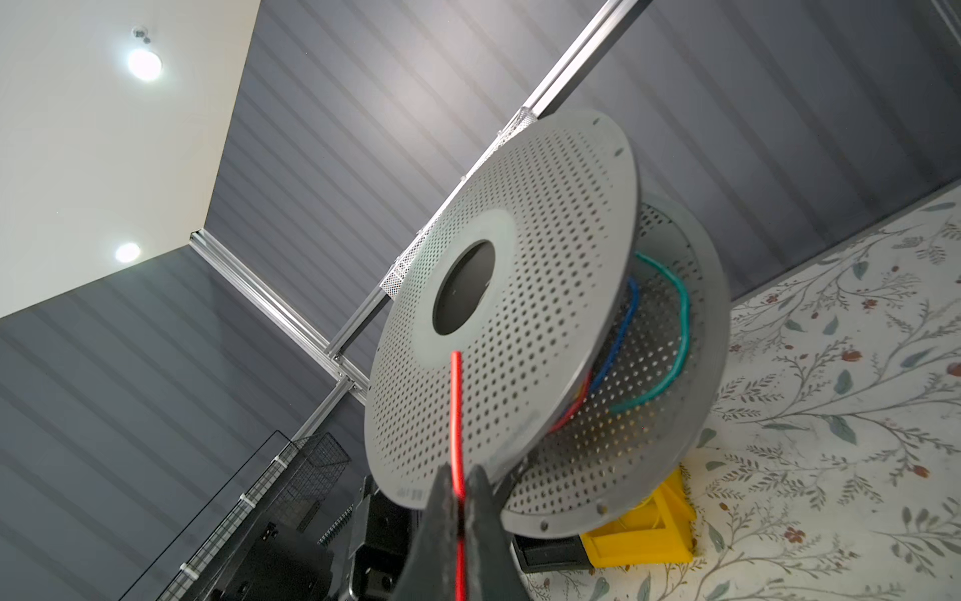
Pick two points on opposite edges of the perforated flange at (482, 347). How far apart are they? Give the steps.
Physical size ≈ 18.3 cm
Edge pixels: (399, 503), (607, 117)
Size in the image = √((607 − 399)² + (503 − 117)²) = 438 px
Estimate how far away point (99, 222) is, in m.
0.659
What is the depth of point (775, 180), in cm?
49.7
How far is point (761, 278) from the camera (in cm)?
56.3
